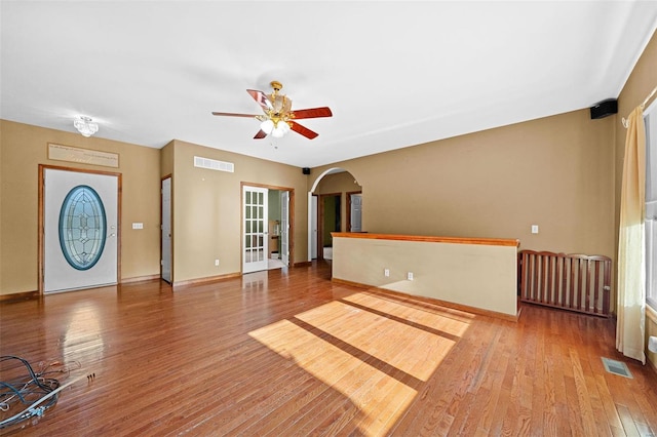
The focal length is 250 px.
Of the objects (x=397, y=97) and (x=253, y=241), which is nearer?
(x=397, y=97)

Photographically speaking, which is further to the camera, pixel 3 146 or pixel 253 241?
pixel 253 241

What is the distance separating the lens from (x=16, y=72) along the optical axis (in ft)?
8.48

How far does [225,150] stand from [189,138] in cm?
81

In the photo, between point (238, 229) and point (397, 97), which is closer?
point (397, 97)

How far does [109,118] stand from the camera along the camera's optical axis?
373cm

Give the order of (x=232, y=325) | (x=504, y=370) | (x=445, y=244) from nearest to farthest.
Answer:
(x=504, y=370) → (x=232, y=325) → (x=445, y=244)

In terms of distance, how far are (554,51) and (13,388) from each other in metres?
5.10

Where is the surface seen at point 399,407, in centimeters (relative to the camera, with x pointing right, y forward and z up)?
(48, 171, -127)

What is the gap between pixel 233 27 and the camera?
1.98 m

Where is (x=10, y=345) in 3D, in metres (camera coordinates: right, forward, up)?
(-3.19, 2.56, -1.27)

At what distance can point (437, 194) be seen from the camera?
4.78 meters

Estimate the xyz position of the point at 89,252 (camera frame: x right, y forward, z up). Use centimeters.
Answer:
(-432, 461, -62)

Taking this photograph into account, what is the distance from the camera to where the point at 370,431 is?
4.99 feet

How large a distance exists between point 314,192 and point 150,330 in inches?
234

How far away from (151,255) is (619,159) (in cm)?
768

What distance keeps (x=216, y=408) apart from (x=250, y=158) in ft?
16.7

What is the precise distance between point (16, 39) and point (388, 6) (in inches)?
119

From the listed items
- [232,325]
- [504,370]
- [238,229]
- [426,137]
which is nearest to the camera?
[504,370]

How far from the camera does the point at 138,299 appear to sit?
4.02m

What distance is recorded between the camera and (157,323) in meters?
3.09

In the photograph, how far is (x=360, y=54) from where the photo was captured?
2.31 m

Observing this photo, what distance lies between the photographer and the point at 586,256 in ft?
11.1
